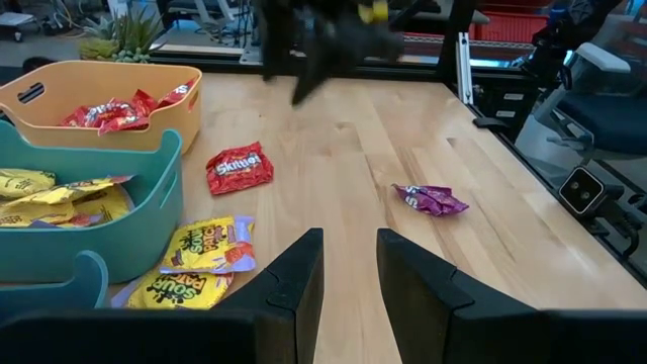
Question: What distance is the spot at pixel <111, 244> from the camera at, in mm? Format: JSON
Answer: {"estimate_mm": 229}

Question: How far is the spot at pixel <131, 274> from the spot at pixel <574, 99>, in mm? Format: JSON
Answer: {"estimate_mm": 1972}

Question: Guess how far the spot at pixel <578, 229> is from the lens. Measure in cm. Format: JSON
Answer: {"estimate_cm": 37.2}

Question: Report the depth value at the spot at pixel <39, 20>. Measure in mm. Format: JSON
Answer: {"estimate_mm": 3577}

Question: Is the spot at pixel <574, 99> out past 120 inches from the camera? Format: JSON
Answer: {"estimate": false}

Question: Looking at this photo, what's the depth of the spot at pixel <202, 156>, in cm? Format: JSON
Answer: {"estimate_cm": 42.9}

